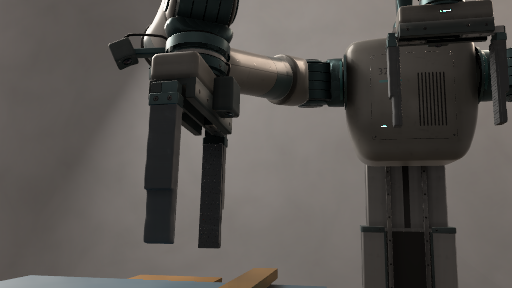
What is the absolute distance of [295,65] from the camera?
41.36 inches

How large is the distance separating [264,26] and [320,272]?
1.190m

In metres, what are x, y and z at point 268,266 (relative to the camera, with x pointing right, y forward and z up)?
(0.057, 2.086, -0.554)

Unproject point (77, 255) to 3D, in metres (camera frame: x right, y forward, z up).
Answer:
(-0.881, 2.274, -0.550)

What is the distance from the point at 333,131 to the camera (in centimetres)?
211.8

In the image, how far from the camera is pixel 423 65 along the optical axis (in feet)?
3.482

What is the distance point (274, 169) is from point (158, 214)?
5.806 ft

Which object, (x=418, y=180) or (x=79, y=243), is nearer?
(x=418, y=180)

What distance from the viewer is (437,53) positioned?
1.061 metres

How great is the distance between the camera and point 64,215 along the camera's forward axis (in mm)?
2319

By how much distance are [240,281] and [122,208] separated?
2.066 metres

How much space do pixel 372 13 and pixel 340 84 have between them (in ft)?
3.983

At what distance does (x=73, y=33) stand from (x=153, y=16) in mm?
458

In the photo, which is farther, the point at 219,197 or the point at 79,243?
the point at 79,243

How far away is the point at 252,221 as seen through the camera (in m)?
2.130

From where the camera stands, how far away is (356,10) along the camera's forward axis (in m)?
2.180

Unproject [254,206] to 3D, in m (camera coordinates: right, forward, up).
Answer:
(-0.007, 2.138, -0.290)

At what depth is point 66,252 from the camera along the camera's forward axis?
7.506 feet

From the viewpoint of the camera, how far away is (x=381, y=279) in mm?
1195

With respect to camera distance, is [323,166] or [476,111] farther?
[323,166]

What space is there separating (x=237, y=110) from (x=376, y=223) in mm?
853

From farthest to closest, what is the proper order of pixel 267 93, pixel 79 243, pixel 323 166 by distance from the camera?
pixel 79 243 > pixel 323 166 > pixel 267 93

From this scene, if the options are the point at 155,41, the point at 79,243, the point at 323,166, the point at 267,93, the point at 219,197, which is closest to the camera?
the point at 219,197
